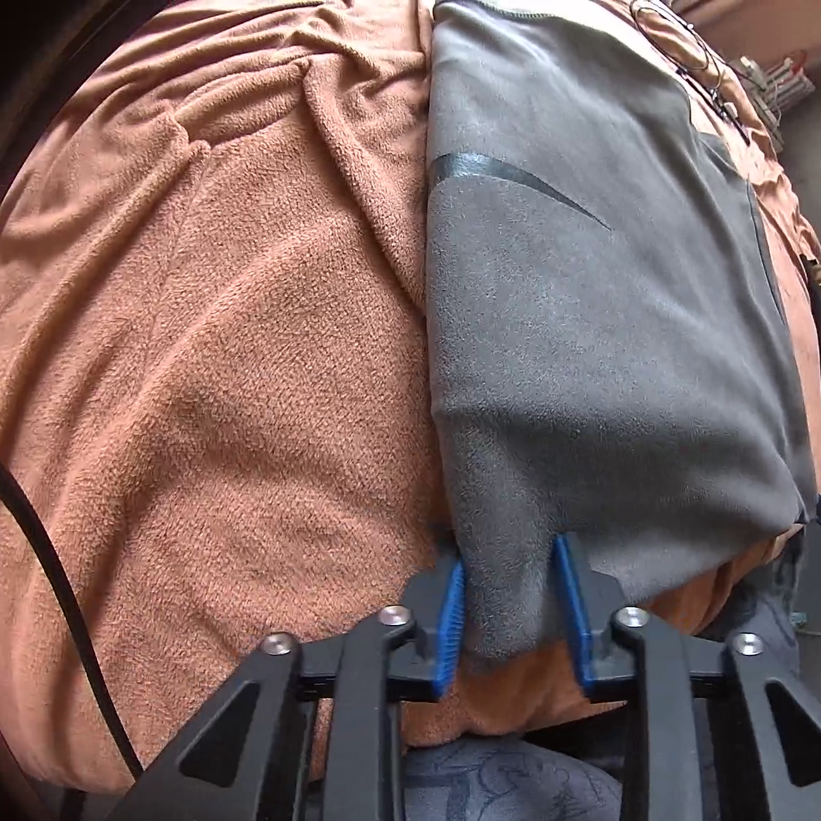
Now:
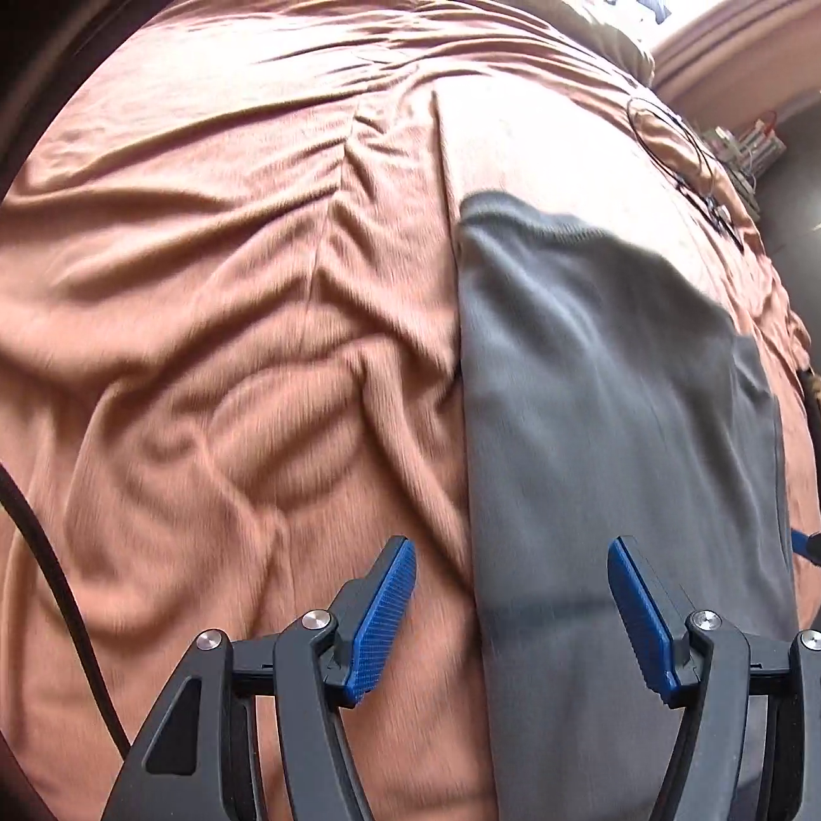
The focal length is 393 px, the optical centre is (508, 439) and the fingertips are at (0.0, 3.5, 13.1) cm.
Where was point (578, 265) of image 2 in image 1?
[535, 29]
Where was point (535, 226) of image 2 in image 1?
[496, 8]
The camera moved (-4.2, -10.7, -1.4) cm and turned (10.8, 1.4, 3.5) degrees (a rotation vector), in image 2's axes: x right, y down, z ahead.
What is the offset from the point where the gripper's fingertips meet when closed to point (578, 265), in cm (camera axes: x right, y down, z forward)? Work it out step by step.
Match in image 1: (535, 29)
Lens distortion: too large to triangulate
Estimated depth ≈ 17.7 cm
Right of the camera ≈ 3.5 cm
Down from the camera ≈ -8.6 cm
Offset = (right, down, depth) - fingertips = (3.5, -8.6, 17.7) - (0.0, 3.5, 13.1) = (3.5, -12.1, 4.6) cm
If I closed now, would that point be between the fingertips? no
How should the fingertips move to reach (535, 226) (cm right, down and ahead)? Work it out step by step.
Match in image 1: (496, 8)
Lens distortion: too large to triangulate
Estimated depth ≈ 17.0 cm
Right of the camera ≈ 1.3 cm
Down from the camera ≈ -10.3 cm
Offset = (right, down, depth) - fingertips = (1.3, -10.3, 17.0) - (0.0, 3.5, 13.1) = (1.3, -13.8, 3.9) cm
If I closed now, would that point be between the fingertips? no
